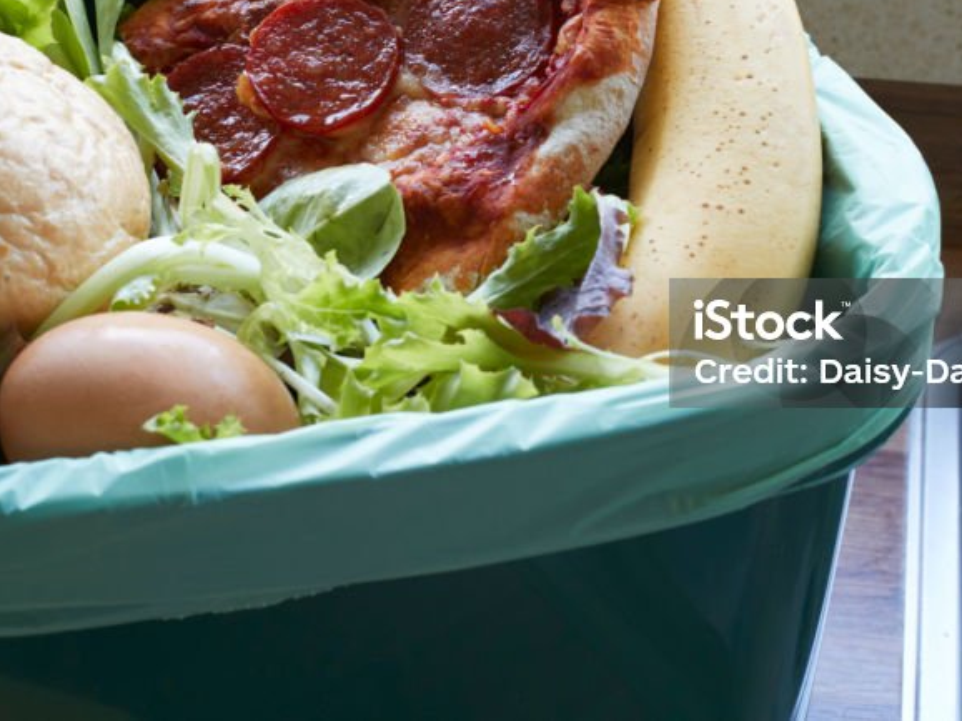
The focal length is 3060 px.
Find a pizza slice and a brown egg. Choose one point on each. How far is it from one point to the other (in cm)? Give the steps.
Pizza slice: at (423, 40), depth ≈ 69.5 cm
Brown egg: at (132, 383), depth ≈ 59.8 cm
Difference across the image ≈ 8.9 cm
Depth difference = 69.5 − 59.8 = 9.7 cm
Total distance = √(difference across the image² + depth difference²) = √(8.9² + 9.7²) = 13.2 cm
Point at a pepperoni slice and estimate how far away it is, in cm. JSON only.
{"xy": [322, 62], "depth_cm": 69.4}
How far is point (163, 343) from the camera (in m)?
0.60
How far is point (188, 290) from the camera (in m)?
0.65
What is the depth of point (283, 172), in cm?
68.8
